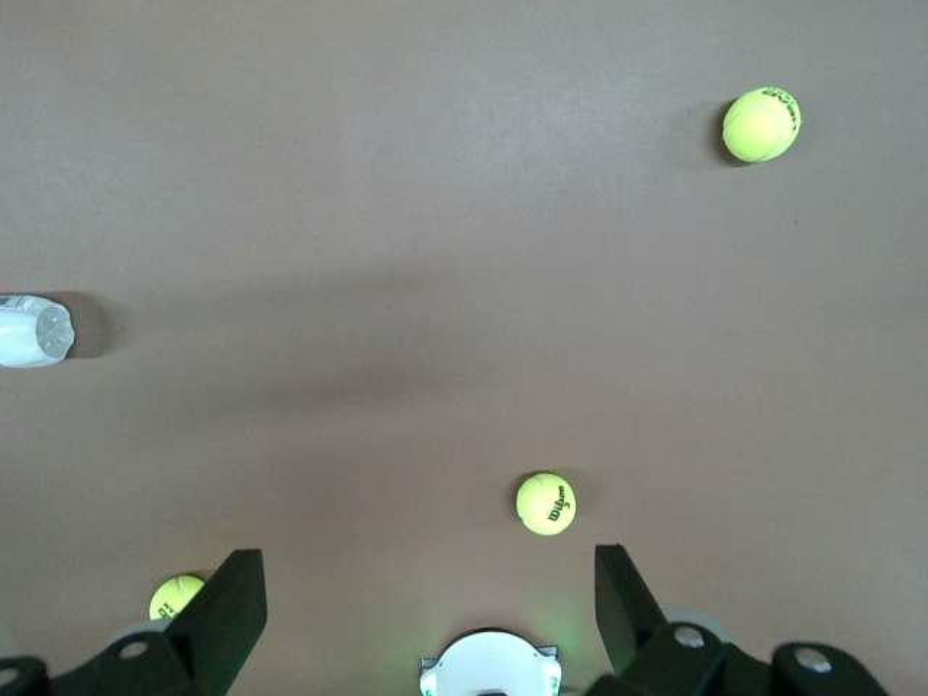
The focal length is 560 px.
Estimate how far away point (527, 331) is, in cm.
63.0
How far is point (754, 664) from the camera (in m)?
0.104
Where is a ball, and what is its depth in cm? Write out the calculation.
Location: (761, 122)
Opposite edges: (746, 95), (777, 156)
Size in pixels = √((777 - 746)² + (156 - 95)²) = 68 px
True size ≈ 6.5 cm
Depth = focal length × true size / size in pixels = 560 × 6.5 / 68 = 53.5 cm
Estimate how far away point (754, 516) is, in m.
0.701
